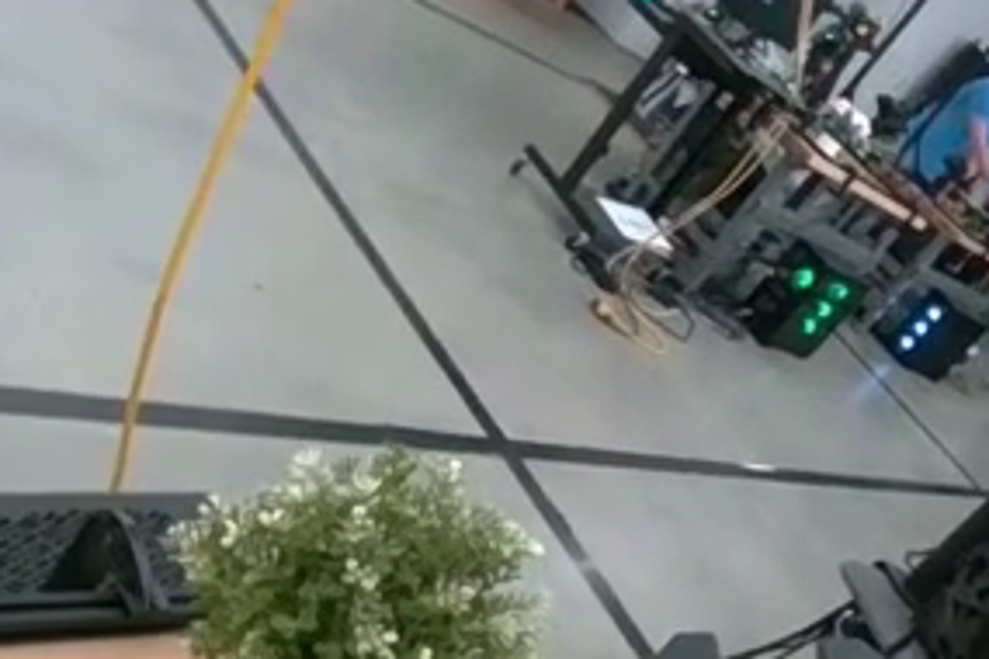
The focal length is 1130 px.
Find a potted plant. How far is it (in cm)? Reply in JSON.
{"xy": [369, 619], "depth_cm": 51.3}
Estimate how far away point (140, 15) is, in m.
3.419
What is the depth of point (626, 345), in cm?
399.2
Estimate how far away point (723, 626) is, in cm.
296.9
